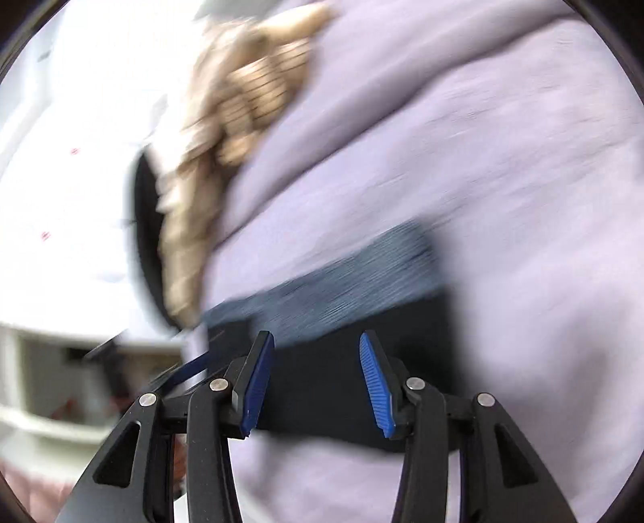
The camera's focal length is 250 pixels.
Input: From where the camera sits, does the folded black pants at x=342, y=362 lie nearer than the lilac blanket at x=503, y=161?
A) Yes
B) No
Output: B
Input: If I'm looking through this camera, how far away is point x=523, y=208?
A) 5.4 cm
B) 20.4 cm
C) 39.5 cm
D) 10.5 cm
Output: D
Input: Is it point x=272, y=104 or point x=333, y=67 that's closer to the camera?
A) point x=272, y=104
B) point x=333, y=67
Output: B
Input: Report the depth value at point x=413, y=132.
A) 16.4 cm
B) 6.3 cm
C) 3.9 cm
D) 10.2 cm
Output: A
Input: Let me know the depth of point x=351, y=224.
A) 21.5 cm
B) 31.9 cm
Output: A
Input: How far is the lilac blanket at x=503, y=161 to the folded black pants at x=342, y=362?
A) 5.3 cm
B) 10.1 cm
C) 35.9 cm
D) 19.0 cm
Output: D
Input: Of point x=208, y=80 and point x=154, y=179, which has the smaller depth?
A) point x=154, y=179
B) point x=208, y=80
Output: B
